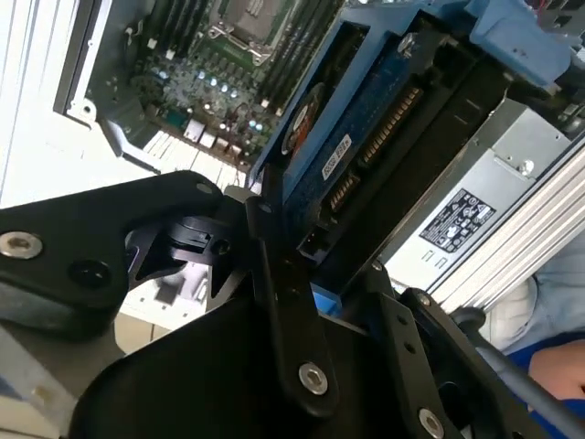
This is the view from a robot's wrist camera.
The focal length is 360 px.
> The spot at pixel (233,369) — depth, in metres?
Approximately 0.069 metres
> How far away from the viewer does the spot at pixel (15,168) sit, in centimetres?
Approximately 49.6 centimetres
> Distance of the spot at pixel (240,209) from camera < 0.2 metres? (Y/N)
Y
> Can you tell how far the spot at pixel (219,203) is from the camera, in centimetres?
Approximately 11.0 centimetres
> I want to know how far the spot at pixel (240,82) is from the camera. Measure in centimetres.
Approximately 43.1 centimetres
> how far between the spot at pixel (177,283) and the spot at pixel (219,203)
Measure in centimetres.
Approximately 52.9 centimetres
